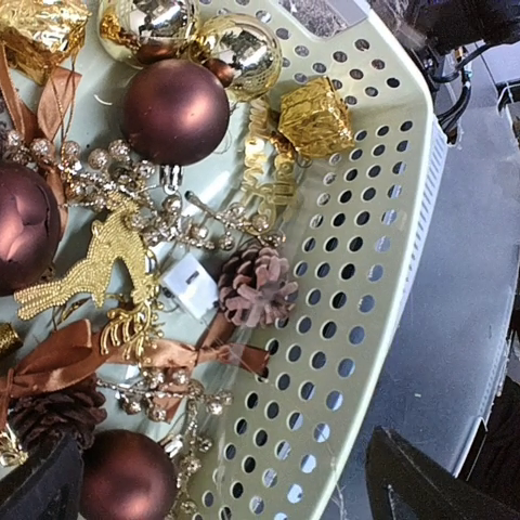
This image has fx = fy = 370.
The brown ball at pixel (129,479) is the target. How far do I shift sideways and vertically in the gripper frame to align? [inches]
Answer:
Left 1.4 inches, down 1.6 inches
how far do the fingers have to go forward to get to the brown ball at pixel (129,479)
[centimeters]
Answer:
1.6 centimeters
